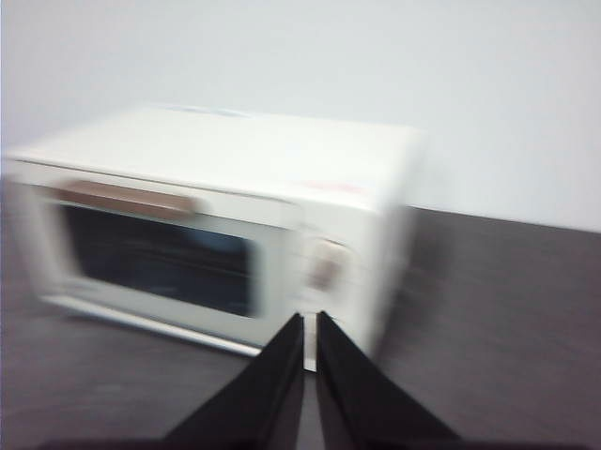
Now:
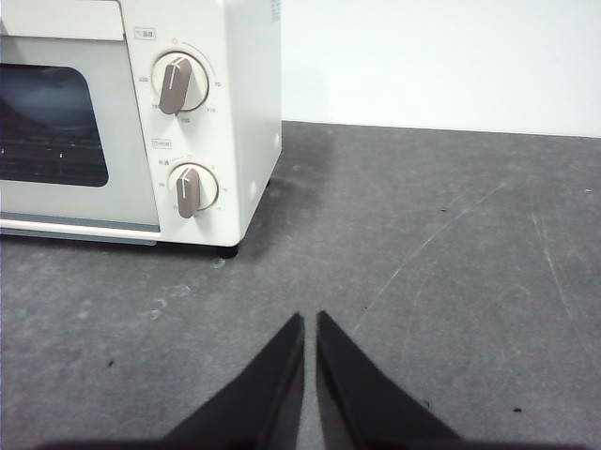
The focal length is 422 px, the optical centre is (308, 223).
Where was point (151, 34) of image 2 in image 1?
[313, 228]
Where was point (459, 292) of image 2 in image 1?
out of view
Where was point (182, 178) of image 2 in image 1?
hidden
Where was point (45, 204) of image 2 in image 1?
[211, 322]
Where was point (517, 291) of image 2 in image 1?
out of view
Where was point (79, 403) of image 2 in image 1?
out of view
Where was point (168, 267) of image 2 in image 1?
hidden
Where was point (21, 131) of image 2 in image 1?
[201, 272]
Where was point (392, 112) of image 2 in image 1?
[515, 205]
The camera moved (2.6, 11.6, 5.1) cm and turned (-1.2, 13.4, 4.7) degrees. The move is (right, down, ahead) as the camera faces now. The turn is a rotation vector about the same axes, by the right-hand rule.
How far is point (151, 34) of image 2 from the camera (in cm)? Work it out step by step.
In image 1: (313, 228)
Lens distortion: small
Without the rotation = (313, 228) rotated by (1.2, -13.4, -4.7) degrees = (213, 223)
Shift in y = 223 - 34 = 189 px
Pixels from centre = 223 - 223 = 0 px
Depth = (focal length · move down - pixels from centre · move ahead) / shift = (422 · 11.6 - 0 · 5.1) / 189 = (4895.2 - 0) / 189 = 4895.2 / 189 = 25.9 cm
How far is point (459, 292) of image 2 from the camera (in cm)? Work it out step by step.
In image 1: out of view, so can't triangulate
Depth by eye ≈ 34.0 cm
